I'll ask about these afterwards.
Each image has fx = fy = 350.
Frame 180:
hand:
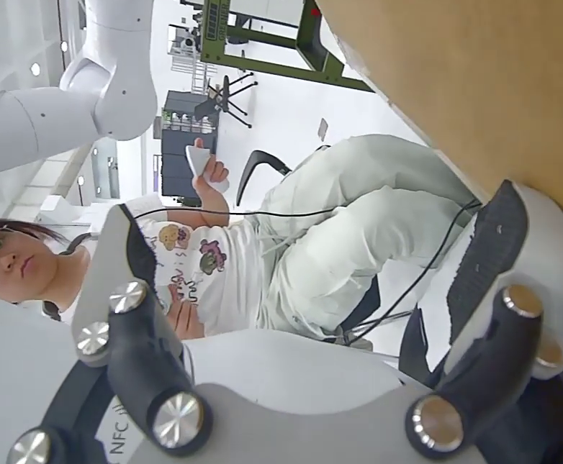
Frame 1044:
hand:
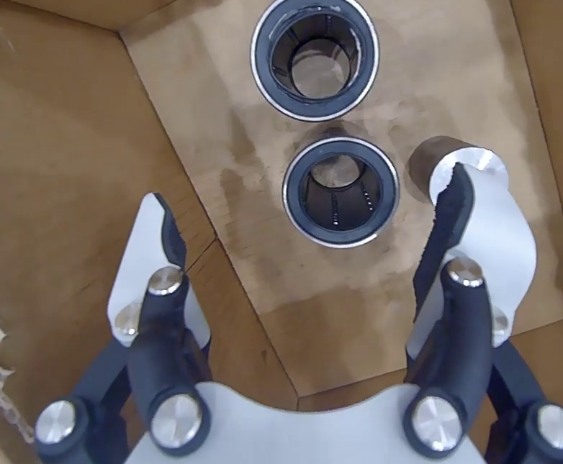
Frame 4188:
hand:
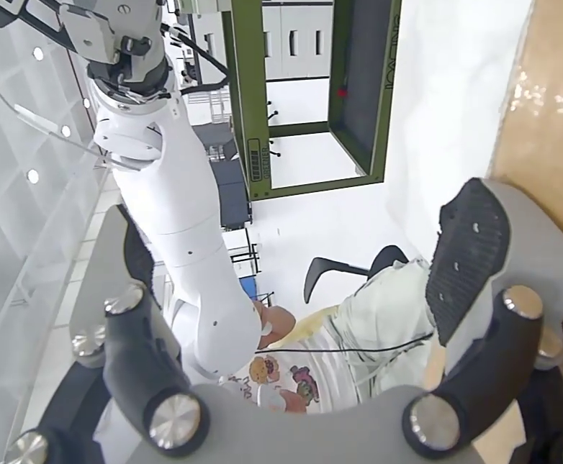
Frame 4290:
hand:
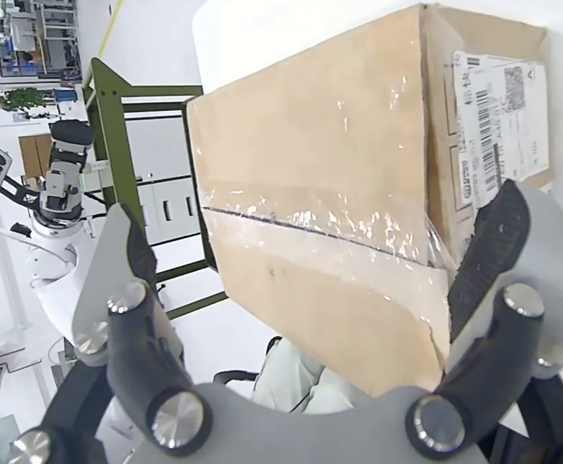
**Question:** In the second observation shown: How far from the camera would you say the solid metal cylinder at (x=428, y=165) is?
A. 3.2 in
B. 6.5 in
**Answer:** B

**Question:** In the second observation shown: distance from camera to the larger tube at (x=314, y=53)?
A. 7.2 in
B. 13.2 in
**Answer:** A

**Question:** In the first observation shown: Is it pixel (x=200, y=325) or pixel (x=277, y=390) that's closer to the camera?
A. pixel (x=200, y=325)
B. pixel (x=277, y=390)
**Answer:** B

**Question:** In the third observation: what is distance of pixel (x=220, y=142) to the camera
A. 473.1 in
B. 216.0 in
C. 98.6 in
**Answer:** B

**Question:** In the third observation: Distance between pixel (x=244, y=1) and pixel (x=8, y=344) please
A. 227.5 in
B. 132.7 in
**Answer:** A

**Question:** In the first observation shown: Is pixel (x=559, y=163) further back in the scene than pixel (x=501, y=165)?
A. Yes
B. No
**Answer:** B

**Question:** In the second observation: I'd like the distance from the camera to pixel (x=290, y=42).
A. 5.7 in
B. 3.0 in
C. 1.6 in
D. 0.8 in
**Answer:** A

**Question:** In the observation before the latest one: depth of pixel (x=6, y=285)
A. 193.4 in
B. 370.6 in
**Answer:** A

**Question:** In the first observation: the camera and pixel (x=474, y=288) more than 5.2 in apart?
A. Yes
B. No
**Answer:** B

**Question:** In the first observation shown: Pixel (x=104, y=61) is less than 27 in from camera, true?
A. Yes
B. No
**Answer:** A

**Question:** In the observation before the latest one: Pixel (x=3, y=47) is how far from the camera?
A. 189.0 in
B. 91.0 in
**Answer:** A

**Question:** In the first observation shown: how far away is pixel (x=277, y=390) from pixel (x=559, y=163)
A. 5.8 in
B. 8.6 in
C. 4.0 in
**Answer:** B

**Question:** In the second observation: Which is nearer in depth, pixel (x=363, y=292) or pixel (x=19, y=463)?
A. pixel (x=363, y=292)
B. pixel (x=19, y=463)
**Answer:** B

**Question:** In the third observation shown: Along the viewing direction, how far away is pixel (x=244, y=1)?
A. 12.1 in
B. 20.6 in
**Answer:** B

